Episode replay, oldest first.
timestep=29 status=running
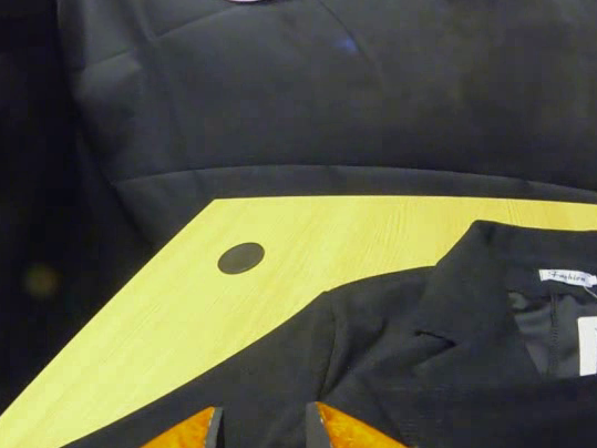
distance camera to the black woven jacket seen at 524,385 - 17.5cm
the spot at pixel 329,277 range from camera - 32.3cm
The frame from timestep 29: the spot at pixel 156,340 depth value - 29.3cm
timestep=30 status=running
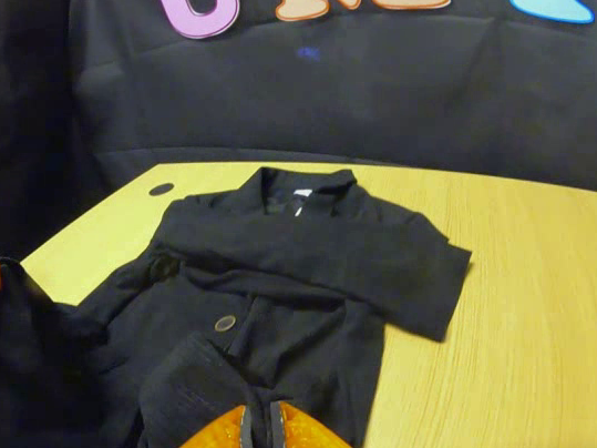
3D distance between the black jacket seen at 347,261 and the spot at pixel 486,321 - 13.2cm
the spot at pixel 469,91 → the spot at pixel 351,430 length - 67.8cm
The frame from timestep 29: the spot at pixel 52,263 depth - 63.2cm
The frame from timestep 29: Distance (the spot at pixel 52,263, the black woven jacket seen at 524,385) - 79.7cm
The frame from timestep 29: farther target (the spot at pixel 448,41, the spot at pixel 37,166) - the spot at pixel 37,166
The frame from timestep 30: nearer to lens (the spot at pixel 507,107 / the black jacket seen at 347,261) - the black jacket seen at 347,261
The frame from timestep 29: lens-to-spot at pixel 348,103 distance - 54.7cm
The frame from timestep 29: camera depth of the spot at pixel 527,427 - 14.9cm
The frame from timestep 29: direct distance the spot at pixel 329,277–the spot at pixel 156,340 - 16.9cm
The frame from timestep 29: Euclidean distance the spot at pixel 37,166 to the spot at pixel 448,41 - 76.9cm
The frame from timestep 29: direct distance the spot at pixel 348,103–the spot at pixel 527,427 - 52.5cm
